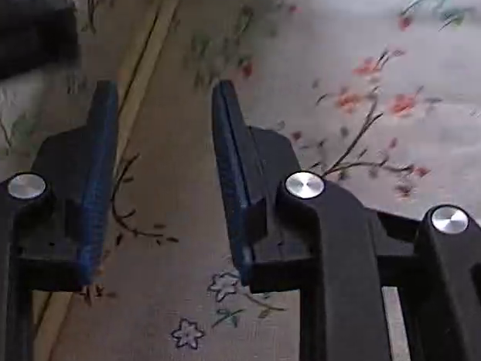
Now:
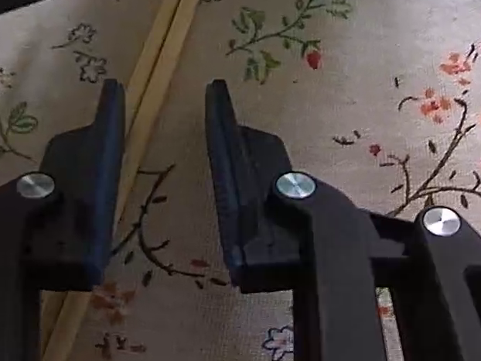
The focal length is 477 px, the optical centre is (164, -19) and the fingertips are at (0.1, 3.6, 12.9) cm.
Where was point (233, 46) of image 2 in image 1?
[185, 65]
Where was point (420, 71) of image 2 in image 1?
[336, 74]
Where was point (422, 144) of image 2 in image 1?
[336, 130]
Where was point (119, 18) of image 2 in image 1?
[97, 48]
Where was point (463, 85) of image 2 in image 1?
[374, 83]
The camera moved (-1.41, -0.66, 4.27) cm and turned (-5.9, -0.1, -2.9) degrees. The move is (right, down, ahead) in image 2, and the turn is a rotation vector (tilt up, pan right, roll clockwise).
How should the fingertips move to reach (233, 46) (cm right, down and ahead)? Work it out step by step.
Same point in image 1: (185, 65)
Lens distortion: small
Without the rotation = (185, 65) rotated by (5.9, 0.1, 2.9) degrees = (183, 16)
Parallax in x = 183 - 233 = -50 px
Pixels from centre = 183 - 164 = 19 px
Depth = (focal length * move right - pixels from centre * move ahead) / parallax = (477 * (-1.41) - 19 * 4.27) / (-50) = (-672.57 - 81.13) / (-50) = -753.7 / (-50) = 15.1 cm
Right of the camera = (x - centre x) * depth / focal length = (233 - 164) * 15.1 / 477 = 2.2 cm
Down from the camera = (y - centre y) * depth / focal length = (46 - (-19)) * 15.1 / 477 = 2.1 cm
Offset = (right, down, depth) - fingertips = (2.2, 2.1, 15.1) - (0.1, 3.6, 12.9) = (2.1, -1.5, 2.2) cm
Between the fingers? no
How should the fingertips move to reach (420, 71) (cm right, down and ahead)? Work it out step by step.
Same point in image 1: (336, 74)
Lens distortion: too large to triangulate
Depth by eye ≈ 12.7 cm
Right of the camera ≈ 7.7 cm
Down from the camera ≈ 2.7 cm
Offset = (right, down, depth) - fingertips = (7.7, 2.7, 12.7) - (0.1, 3.6, 12.9) = (7.6, -0.9, -0.2) cm
Between the fingers? no
